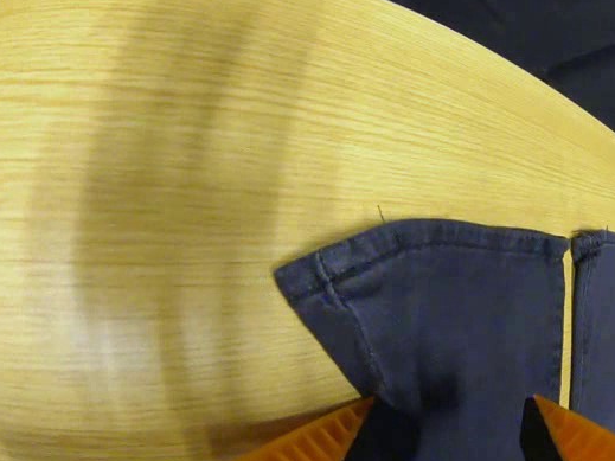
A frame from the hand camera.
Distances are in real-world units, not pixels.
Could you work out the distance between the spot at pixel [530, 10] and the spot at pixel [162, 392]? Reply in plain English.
The distance is about 651 mm.

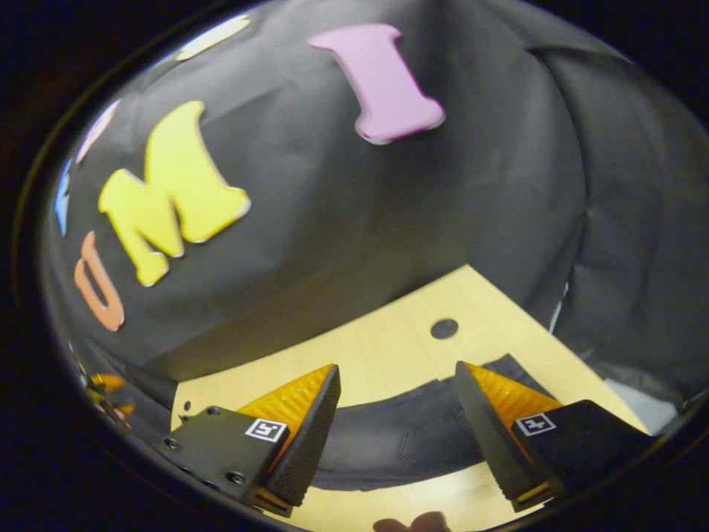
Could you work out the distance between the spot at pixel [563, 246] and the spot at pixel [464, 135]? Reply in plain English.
The distance is about 435 mm.

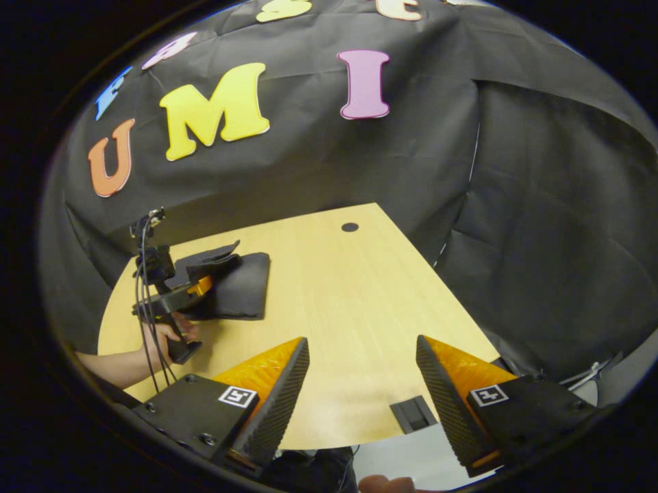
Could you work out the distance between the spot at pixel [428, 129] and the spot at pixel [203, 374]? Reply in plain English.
The distance is about 1000 mm.

